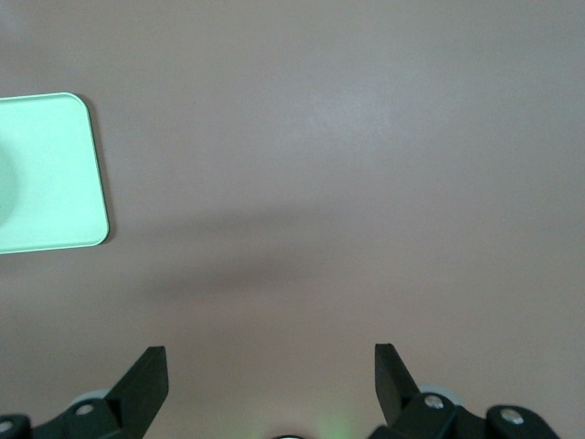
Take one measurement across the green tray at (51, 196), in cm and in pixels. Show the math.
True size: about 26.6 cm
Edge pixels: (42, 95), (55, 247)
Size in the image = sqrt((55 - 42)^2 + (247 - 95)^2) = 153 px
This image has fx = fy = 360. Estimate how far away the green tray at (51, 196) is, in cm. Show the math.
Distance from the camera = focal length * true size / size in the image = 360 * 26.6 / 153 = 62.6 cm
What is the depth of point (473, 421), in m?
0.103
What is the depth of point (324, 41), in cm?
57.2
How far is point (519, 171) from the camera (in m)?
0.603
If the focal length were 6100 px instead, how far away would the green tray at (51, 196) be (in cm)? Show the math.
Distance from the camera = focal length * true size / size in the image = 6100 * 26.6 / 153 = 1060.5 cm
